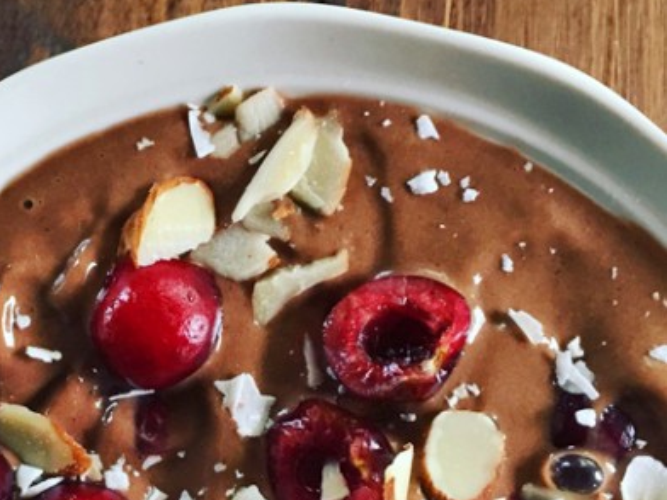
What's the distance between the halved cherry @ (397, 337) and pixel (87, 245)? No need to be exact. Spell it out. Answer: five centimetres
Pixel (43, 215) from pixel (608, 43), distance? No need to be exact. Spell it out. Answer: nine centimetres
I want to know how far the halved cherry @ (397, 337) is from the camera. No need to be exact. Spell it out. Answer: twenty-eight centimetres
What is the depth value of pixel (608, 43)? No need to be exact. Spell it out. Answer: twenty-nine centimetres
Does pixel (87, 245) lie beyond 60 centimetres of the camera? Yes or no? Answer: no
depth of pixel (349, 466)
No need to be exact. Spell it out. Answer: twenty-seven centimetres
